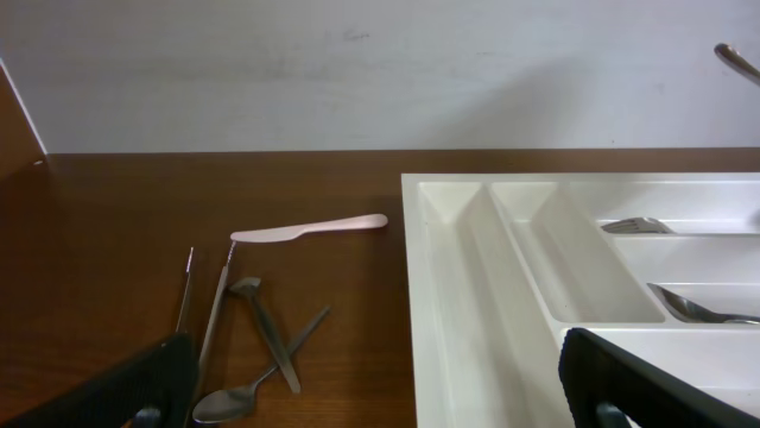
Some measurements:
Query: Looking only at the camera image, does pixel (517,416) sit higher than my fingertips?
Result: No.
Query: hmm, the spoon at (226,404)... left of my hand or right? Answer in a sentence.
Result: Pretty sure it's left.
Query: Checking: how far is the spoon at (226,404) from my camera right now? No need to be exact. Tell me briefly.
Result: 26 centimeters or so.
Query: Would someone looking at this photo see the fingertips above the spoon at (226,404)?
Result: Yes.
